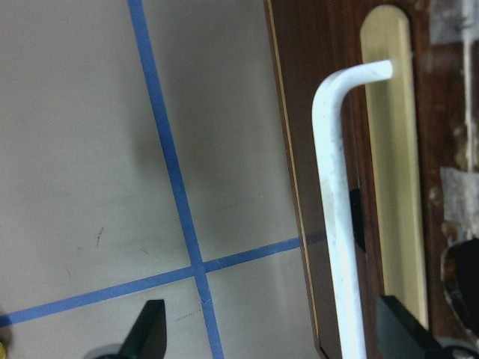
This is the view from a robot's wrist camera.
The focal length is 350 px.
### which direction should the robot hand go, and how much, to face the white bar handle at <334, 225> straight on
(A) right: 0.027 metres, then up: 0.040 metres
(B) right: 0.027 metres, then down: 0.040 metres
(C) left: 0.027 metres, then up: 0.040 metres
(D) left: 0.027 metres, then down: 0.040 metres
A

